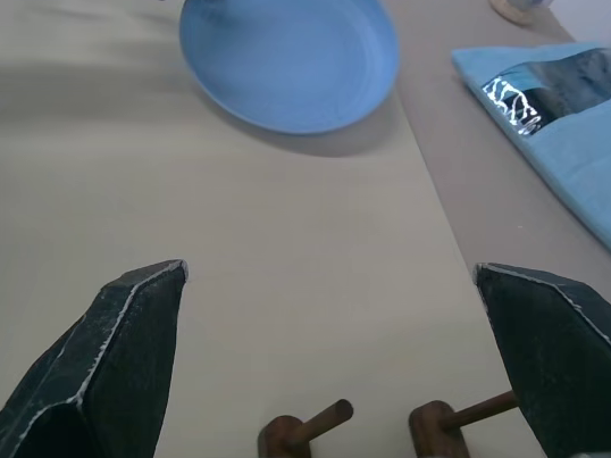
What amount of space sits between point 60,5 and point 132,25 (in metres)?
0.06

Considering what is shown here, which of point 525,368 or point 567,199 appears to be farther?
point 567,199

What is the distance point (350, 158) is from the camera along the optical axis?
0.39 meters

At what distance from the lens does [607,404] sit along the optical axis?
2.55 inches

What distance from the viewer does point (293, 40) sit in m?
0.42

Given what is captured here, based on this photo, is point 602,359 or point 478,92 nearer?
point 602,359

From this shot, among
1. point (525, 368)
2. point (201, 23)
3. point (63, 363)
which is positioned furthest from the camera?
point (201, 23)

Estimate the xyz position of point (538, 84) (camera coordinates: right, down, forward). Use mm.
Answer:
(257, -159, 494)

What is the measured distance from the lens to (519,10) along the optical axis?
681 mm

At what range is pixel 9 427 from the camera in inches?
2.13

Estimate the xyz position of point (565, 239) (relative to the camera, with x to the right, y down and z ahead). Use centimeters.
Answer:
(25.1, 1.0, 43.5)

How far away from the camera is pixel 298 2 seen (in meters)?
0.42

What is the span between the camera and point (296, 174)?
361 millimetres

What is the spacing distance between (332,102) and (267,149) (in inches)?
3.48

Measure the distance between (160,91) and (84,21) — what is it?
0.10 metres

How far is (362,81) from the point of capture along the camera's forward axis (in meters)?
0.42

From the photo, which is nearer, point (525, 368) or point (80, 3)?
point (525, 368)

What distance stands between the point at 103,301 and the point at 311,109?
1.152ft

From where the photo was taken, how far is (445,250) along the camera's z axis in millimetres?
370

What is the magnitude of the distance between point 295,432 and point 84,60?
0.32 metres

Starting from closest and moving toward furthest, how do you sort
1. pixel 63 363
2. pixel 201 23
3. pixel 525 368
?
1. pixel 63 363
2. pixel 525 368
3. pixel 201 23

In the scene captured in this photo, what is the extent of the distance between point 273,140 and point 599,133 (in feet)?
1.16

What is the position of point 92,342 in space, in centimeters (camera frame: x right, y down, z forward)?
(-3.1, 1.7, 6.5)
